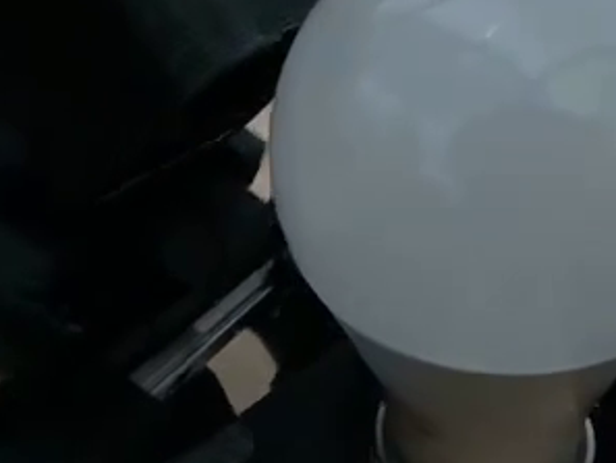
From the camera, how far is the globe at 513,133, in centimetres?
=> 6.1 centimetres
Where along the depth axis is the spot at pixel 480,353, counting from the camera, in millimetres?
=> 67 millimetres
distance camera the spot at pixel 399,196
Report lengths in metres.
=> 0.066 metres
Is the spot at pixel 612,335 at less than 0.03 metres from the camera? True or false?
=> false
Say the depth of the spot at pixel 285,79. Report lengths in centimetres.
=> 7.5 centimetres
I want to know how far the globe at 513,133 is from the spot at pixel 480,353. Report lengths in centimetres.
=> 2.2 centimetres
